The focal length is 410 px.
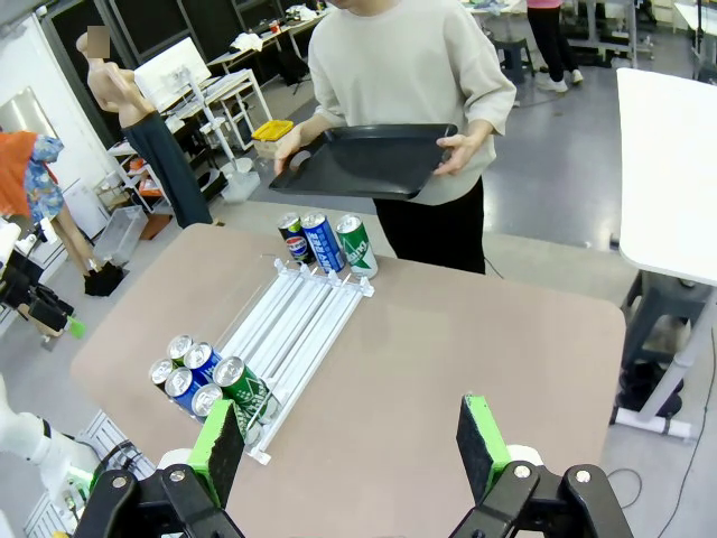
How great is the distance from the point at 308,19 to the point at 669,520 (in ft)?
17.705

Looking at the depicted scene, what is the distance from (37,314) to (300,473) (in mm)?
456

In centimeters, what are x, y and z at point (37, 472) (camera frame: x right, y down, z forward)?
(-191.1, 116.1, 165.3)

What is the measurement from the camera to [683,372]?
89.0 centimetres

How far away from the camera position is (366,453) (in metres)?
0.560

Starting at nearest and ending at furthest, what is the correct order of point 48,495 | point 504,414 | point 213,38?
1. point 504,414
2. point 48,495
3. point 213,38

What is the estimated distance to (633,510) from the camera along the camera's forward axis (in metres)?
1.021

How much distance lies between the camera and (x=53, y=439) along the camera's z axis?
2.316ft

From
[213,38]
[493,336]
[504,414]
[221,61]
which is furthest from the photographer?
[213,38]

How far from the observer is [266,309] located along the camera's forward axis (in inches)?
32.19

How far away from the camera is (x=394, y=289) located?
76.3cm

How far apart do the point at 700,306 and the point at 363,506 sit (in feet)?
4.158

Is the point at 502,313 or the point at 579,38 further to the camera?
the point at 579,38

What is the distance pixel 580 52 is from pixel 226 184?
12.253ft

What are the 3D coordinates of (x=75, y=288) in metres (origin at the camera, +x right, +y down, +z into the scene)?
(-2.548, 0.103, 3.030)

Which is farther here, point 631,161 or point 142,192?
point 142,192

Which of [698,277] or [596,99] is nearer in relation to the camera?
[698,277]

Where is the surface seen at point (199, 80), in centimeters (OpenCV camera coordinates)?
(-119.7, -148.1, 264.7)

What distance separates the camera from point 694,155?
0.789m

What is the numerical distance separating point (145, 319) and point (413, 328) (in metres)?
0.684

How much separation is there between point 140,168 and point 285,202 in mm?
1428

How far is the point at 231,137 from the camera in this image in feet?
12.016

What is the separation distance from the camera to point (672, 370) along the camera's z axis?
0.916m
